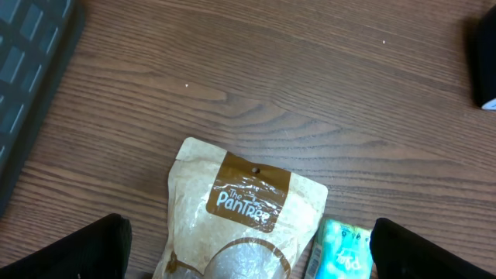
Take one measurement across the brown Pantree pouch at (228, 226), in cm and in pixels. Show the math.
Real size ≈ 13.2 cm
Endpoints: (168, 206), (301, 252)
Size in the image = √((301 - 168)² + (252 - 206)²) = 141 px
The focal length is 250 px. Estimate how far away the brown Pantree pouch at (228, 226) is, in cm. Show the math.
Depth = focal length · real size / size in the image = 250 · 13.2 / 141 = 23.4 cm
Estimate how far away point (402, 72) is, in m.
0.30
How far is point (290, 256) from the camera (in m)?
0.23
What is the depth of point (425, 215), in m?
0.27
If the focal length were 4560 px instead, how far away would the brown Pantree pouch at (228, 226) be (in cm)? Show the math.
Depth = focal length · real size / size in the image = 4560 · 13.2 / 141 = 426.9 cm
